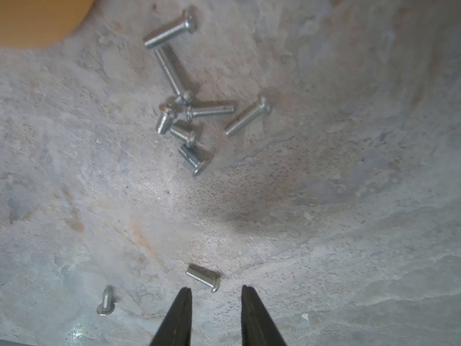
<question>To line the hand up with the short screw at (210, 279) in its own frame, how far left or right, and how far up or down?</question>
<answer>left 0.5 cm, then down 2.6 cm</answer>
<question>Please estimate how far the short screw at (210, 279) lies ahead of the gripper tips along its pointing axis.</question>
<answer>2.9 cm</answer>
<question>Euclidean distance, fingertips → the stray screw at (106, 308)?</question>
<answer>10.3 cm</answer>
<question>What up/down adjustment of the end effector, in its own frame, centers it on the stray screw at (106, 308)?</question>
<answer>down 5.5 cm</answer>
